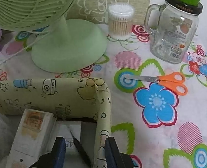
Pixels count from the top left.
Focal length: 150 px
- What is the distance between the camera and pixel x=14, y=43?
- roughly 364 mm
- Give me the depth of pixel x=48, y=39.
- roughly 321 mm
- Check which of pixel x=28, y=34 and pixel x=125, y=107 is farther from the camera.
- pixel x=28, y=34
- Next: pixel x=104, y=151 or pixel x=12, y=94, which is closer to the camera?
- pixel x=104, y=151
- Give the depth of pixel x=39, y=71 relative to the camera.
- roughly 301 mm
